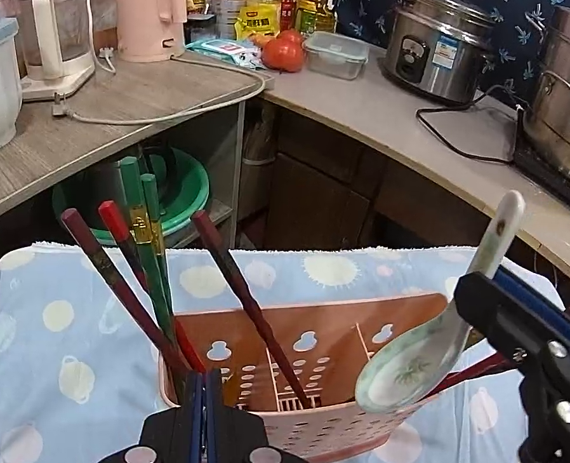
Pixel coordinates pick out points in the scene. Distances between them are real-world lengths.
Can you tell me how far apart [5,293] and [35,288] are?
3.8 cm

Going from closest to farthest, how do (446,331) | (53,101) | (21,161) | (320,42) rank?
(446,331) < (21,161) < (53,101) < (320,42)

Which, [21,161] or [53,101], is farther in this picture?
[53,101]

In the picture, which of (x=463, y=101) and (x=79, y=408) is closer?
(x=79, y=408)

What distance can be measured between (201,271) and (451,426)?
1.001ft

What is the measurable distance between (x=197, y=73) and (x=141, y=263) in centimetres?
63.2

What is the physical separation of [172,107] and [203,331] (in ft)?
1.530

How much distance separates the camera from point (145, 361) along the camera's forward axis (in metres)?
0.321

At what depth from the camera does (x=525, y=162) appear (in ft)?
2.215

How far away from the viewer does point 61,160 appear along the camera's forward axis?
452mm

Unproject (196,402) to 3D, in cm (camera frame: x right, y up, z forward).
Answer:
(-2.3, -4.7, 9.9)

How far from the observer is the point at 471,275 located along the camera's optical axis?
0.436ft

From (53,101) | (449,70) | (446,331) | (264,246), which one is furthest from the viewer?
(264,246)

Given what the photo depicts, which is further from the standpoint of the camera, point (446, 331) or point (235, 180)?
point (235, 180)

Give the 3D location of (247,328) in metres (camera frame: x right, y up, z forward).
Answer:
(-0.022, -0.059, 0.233)

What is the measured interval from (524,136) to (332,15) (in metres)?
0.599

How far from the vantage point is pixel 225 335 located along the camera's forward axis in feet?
0.766

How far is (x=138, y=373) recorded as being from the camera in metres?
0.314

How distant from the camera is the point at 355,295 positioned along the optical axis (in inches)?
16.37

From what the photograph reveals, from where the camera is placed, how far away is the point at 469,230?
0.674m

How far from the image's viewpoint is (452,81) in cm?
81.4

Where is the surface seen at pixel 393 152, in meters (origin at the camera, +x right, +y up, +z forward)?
(0.189, 0.136, 0.649)

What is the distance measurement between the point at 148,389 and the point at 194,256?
0.526 ft
